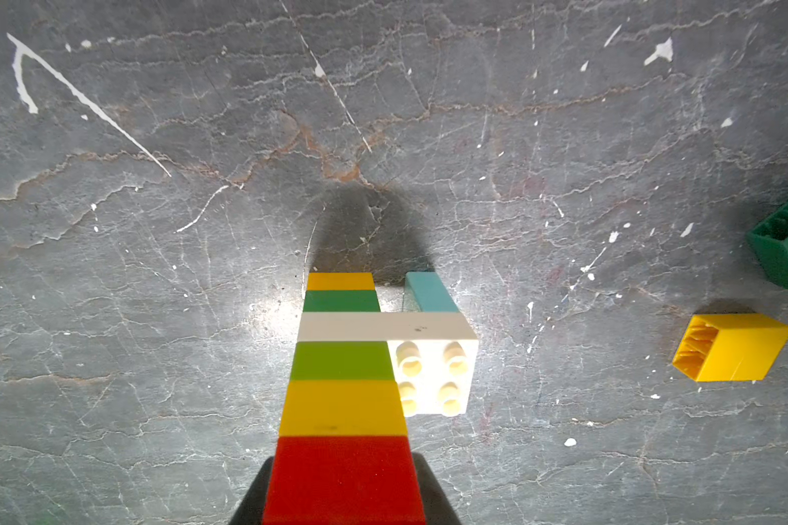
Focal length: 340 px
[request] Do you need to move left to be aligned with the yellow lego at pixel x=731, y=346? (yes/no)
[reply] no
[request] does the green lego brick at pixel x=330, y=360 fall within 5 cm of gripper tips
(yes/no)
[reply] yes
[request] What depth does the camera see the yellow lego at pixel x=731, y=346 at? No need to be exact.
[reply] ~18 cm
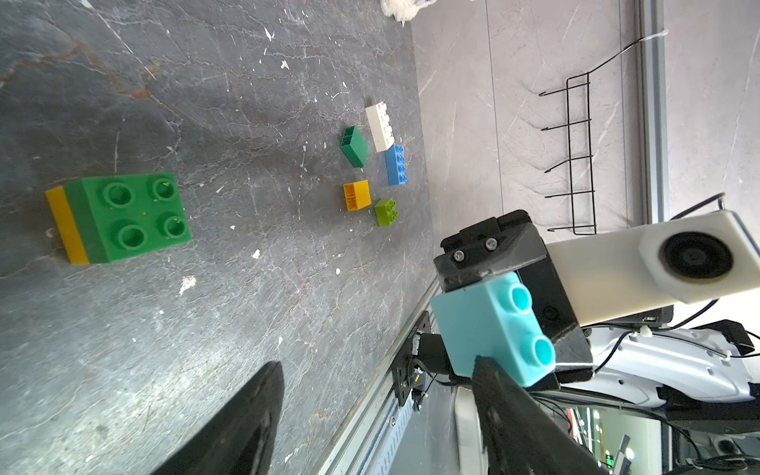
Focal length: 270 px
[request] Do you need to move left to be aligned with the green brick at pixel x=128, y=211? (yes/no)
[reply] yes
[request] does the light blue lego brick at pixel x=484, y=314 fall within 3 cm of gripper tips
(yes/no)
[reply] no
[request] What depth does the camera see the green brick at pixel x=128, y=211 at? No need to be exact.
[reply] ~11 cm
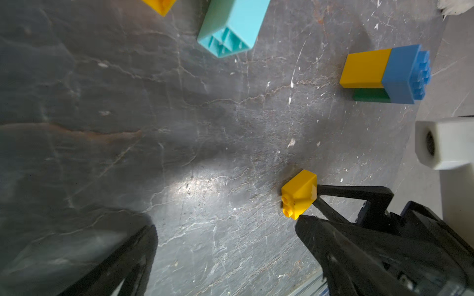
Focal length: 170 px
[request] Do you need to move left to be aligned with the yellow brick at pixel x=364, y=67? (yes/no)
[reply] no
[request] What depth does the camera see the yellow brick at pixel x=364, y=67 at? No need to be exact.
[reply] ~17 cm
